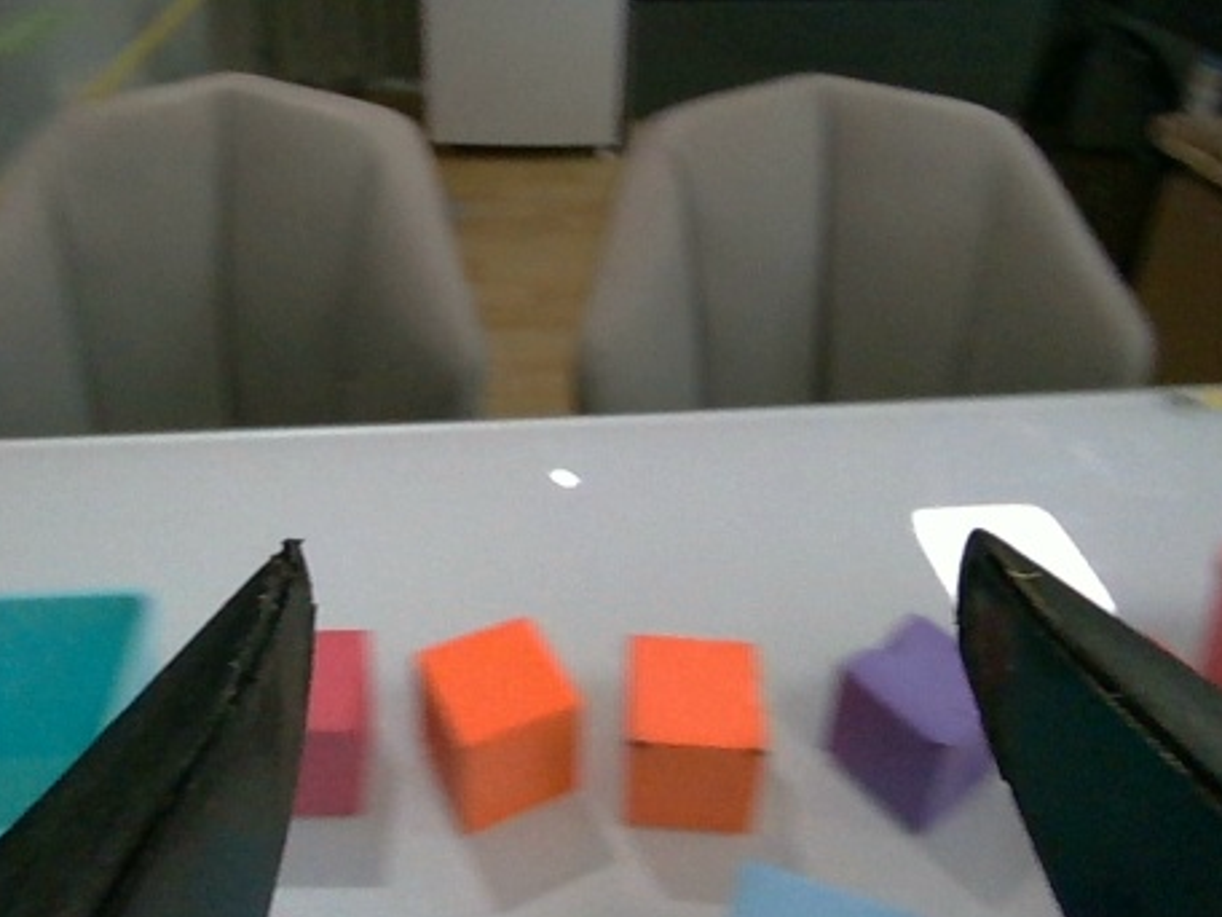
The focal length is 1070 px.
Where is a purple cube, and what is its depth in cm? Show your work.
Position in the image: (909, 727)
Opposite edges: (854, 657), (979, 782)
Span in pixels = sqrt((979 - 854)^2 + (782 - 657)^2) = 177 px
Actual span ≈ 7.5 cm
Depth = focal length * actual span / span in pixels = 1070 * 7.5 / 177 = 45.3 cm
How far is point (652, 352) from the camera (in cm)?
91.7
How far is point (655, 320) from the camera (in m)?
0.918
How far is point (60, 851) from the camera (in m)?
0.065
